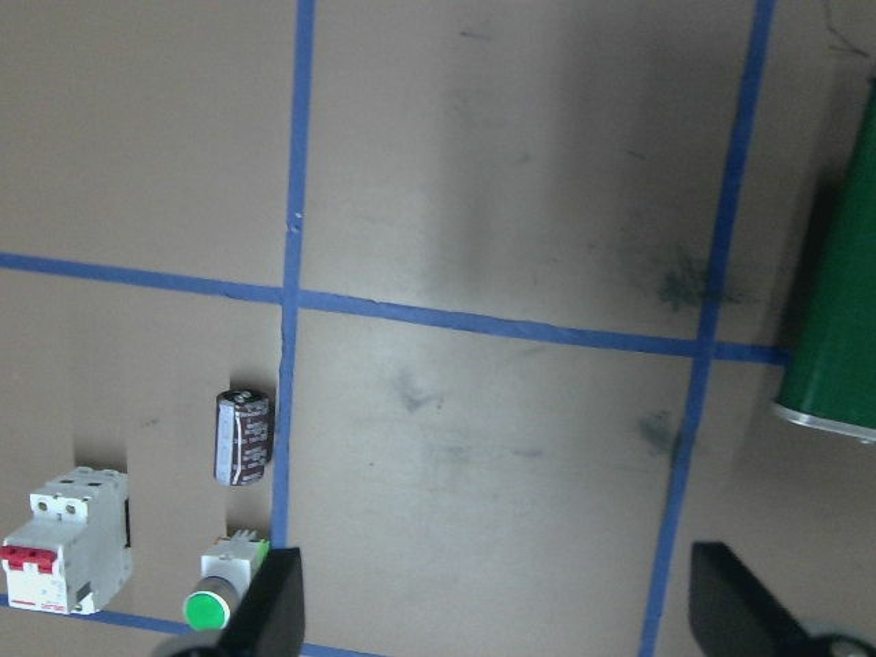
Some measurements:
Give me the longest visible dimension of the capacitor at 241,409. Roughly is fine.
2 inches
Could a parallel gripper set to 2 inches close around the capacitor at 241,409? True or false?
true
